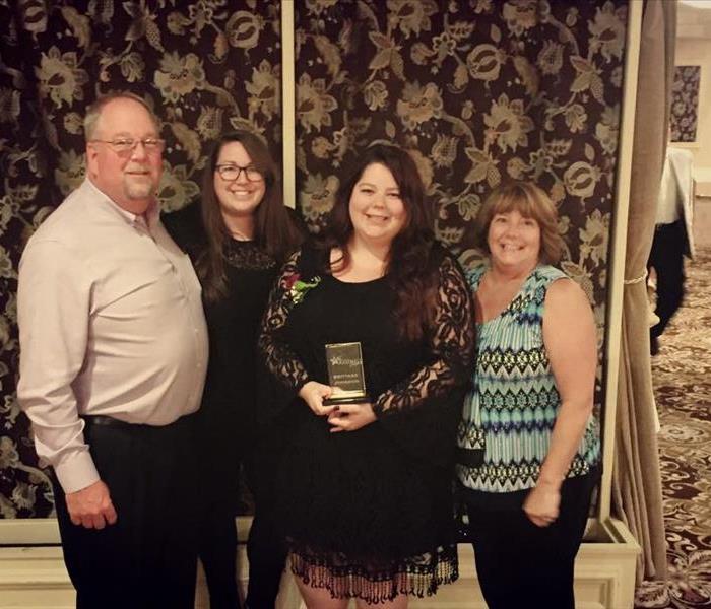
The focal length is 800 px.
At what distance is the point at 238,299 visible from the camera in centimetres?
192

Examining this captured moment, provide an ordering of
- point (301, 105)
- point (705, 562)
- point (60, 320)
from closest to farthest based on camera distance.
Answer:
1. point (60, 320)
2. point (301, 105)
3. point (705, 562)

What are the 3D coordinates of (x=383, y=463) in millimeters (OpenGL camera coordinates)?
(65, -371, -1867)

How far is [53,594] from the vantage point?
2.20m

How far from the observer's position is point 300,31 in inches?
78.9

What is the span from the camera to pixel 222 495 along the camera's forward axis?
2.08 meters

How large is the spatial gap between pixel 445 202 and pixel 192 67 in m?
0.72

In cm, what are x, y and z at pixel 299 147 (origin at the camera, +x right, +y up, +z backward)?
(-14, 40, -205)

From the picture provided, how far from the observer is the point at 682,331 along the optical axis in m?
5.68

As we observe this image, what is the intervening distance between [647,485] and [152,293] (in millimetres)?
1623

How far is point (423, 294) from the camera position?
185 cm

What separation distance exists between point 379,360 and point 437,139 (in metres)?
0.59

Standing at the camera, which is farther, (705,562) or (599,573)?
(705,562)

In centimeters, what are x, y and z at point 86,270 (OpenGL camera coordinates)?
(-58, 7, -173)

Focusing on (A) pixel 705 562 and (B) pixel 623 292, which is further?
(A) pixel 705 562

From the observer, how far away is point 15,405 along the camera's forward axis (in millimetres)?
2178

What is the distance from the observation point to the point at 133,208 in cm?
182

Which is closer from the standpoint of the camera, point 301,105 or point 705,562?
point 301,105

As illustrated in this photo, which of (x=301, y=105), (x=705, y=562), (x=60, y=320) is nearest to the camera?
(x=60, y=320)

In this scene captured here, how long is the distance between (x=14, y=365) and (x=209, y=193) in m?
0.75

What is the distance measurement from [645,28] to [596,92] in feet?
0.76

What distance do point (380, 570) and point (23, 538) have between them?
1.07 metres

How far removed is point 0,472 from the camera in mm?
2232
